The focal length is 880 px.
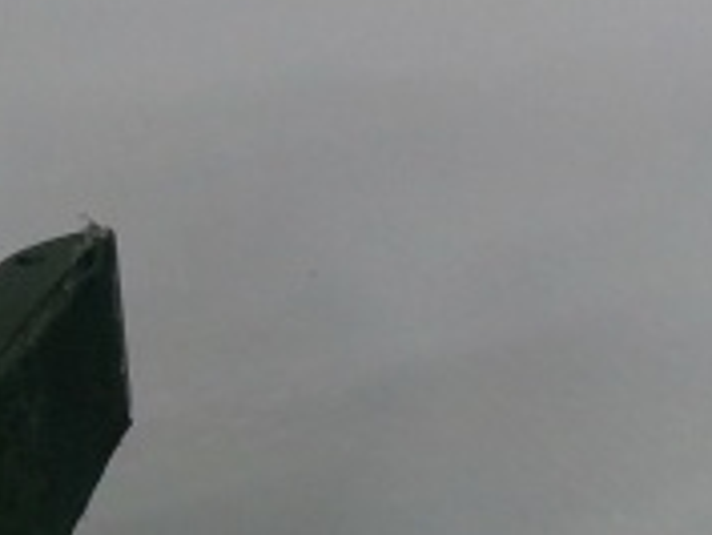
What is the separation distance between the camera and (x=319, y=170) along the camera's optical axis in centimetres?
17.8

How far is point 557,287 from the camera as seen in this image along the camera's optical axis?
0.551ft

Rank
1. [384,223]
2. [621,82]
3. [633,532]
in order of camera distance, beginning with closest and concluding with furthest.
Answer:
1. [633,532]
2. [384,223]
3. [621,82]

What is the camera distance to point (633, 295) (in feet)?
0.553

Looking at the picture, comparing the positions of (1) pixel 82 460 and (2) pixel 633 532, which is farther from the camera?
(2) pixel 633 532

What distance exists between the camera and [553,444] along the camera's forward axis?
0.151 meters

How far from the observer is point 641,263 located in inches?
6.79

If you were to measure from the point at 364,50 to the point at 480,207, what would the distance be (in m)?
0.049

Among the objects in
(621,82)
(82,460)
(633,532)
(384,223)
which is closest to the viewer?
(82,460)

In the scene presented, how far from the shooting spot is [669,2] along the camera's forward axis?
216 mm

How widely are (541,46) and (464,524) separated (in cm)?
11.5

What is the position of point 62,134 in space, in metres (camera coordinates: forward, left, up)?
(0.178, 0.060, 0.027)

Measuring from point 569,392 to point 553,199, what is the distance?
43mm

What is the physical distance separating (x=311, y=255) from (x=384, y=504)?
0.161 feet

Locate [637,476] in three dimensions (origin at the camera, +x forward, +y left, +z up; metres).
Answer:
(0.149, -0.048, -0.035)

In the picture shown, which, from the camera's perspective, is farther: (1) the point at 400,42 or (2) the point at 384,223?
(1) the point at 400,42

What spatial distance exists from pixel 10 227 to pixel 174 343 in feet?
0.134

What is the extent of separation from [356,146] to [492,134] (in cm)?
3.0

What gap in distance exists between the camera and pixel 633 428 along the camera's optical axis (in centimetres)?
15.4

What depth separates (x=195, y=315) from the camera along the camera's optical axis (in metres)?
0.159

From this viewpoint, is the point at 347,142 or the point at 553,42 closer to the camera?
the point at 347,142

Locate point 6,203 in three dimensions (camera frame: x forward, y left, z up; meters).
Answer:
(0.168, 0.067, 0.013)

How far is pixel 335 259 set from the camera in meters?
0.168
